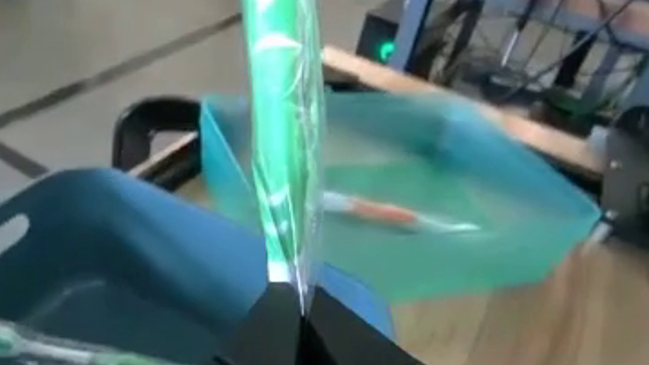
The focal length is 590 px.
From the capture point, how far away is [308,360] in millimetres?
88

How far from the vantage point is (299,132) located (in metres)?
0.104

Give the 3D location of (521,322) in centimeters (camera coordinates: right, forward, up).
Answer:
(13.5, 42.5, -9.8)

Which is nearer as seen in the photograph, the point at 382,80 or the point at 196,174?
the point at 196,174

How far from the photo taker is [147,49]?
109.47 inches

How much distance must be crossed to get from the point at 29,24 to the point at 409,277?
2886 mm

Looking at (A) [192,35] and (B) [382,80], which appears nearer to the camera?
(B) [382,80]

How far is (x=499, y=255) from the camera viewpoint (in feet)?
1.399

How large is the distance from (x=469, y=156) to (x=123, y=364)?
1.238 feet

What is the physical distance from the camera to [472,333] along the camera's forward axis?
15.86 inches

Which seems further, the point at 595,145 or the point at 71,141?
the point at 71,141

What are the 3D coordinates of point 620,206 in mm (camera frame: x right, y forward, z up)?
(255, 549, -22)

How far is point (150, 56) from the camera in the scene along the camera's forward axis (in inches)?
106.66

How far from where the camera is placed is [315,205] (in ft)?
0.356

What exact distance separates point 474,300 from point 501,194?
0.125 meters

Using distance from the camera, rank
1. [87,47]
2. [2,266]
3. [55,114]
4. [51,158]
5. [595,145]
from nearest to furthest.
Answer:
[2,266], [595,145], [51,158], [55,114], [87,47]

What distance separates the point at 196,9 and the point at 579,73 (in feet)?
6.603

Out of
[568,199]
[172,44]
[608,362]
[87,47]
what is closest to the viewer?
[608,362]

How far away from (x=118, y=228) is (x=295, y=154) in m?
0.256

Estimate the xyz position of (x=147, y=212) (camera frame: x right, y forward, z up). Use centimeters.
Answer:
(-10.1, 32.2, -1.7)

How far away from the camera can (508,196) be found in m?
0.515

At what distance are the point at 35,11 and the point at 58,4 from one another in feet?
0.553

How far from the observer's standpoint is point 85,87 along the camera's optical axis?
2337 millimetres
